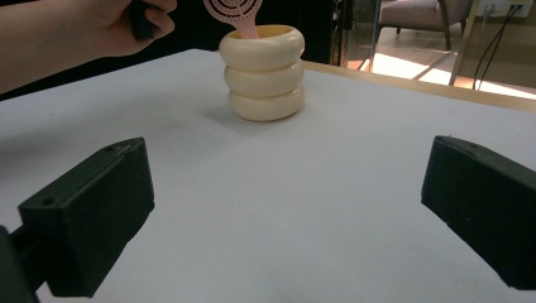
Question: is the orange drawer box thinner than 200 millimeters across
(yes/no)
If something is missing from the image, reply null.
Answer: null

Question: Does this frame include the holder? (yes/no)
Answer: Yes.

